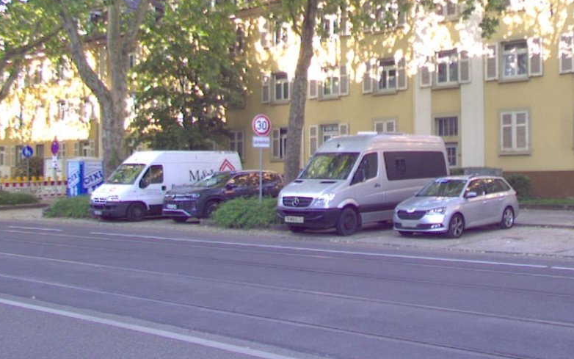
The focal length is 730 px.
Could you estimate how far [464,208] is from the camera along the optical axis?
1747 cm

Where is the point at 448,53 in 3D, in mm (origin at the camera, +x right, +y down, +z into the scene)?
(7179, -5432, 31594)

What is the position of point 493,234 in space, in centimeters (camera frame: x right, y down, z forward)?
(532, 137, 1840)

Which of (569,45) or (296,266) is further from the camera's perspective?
(569,45)

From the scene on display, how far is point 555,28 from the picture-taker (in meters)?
28.0

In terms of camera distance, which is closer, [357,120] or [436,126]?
[436,126]

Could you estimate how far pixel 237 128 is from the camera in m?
41.3

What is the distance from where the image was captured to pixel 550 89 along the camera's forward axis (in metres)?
28.2

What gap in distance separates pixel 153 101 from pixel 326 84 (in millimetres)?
9947

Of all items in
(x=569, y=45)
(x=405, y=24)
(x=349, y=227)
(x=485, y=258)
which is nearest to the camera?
(x=485, y=258)

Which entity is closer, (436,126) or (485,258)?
(485,258)

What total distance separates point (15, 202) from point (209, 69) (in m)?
11.1

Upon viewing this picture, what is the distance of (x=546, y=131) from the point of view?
1116 inches

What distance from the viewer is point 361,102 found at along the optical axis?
35.0 metres

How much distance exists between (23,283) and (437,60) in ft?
81.8

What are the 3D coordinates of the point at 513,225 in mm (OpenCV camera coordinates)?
(6046, 1208, 19047)

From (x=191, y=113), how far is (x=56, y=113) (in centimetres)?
1868

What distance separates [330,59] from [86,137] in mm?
21862

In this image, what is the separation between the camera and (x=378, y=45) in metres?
34.3

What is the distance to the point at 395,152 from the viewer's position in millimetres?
19872

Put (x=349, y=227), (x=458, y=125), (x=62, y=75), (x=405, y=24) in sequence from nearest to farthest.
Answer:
(x=349, y=227) → (x=458, y=125) → (x=405, y=24) → (x=62, y=75)

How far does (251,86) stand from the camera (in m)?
40.5

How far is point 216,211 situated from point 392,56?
46.6 ft
